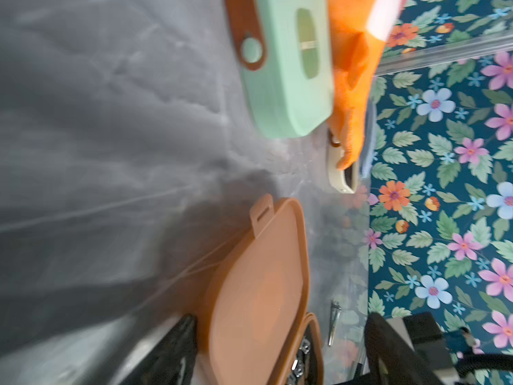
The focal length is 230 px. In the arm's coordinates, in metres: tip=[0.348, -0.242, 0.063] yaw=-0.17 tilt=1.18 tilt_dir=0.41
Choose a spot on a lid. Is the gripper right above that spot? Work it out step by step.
Lid: pixel (259, 292)
Spot straight below the gripper: (232, 310)
Gap right in the image ≈ 0.022 m
Gap up in the image ≈ 0.001 m
Image right, in the arm's axes = (cos(yaw), sin(yaw)) = (cos(-0.17), sin(-0.17)) = (0.986, -0.169)
Image up, in the arm's axes = (-sin(yaw), cos(yaw)) = (0.169, 0.986)
Move = gap right × image right + gap up × image up = 0.022 × (0.986, -0.169) + 0.001 × (0.169, 0.986) = (0.022, -0.003) m
New position = tip + move = (0.348, -0.242) + (0.022, -0.003) = (0.370, -0.245) m
Length of the move = √(0.022² + (-0.003)²) = 0.022 m
Lined up (within 0.02 m)? 0.022 ≥ 0.02, so no
